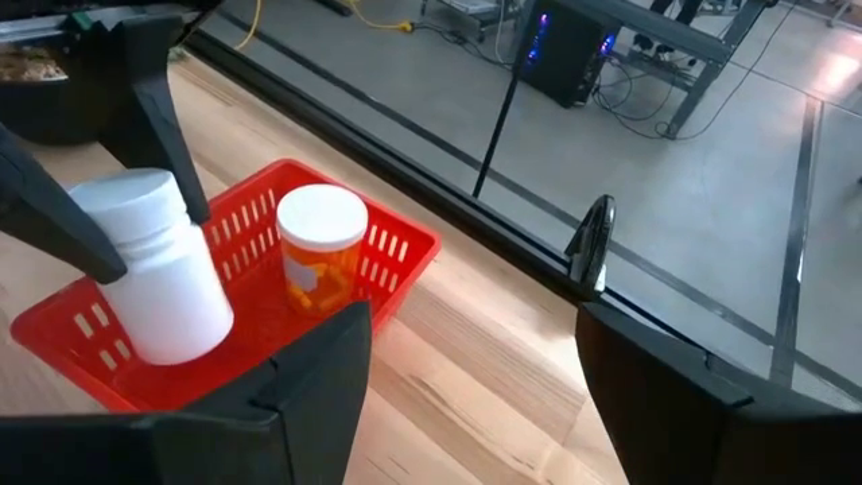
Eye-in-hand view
To line the hand up with the basket @ <68, 329>, how far left or right, and how far up or down? -> 16.2 cm left, 3.9 cm down.
you're the gripper. is the white bottle @ <166, 298> less than 6 cm from your fingertips? Write 1 for yes and 0 for no. -> 0
Checking alignment with the round white cap @ <321, 210>: does the arm go left or right? -> Left.
